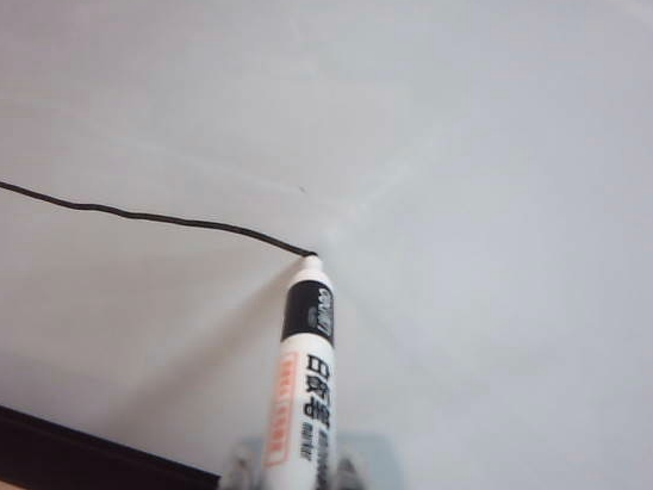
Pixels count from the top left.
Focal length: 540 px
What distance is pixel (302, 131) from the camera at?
16.7 centimetres
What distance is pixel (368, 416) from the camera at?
22.3 centimetres
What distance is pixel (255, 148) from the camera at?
17.4 centimetres
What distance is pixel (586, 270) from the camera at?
16.4 centimetres
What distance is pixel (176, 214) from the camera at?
19.7 centimetres
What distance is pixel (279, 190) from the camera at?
18.0 centimetres
